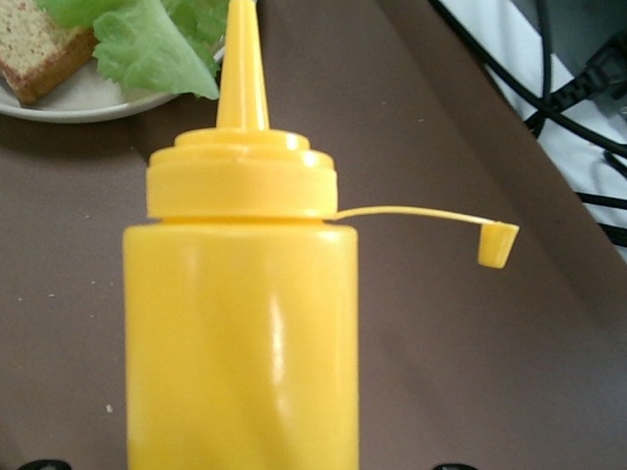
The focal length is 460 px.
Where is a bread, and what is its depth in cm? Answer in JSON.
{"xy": [36, 53], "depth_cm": 22.5}
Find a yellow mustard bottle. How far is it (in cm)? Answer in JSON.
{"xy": [241, 284], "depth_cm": 7.7}
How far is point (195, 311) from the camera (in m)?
0.078
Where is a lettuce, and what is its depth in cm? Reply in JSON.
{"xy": [157, 41], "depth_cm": 19.4}
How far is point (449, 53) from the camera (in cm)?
27.7
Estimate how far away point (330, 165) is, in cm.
9.1
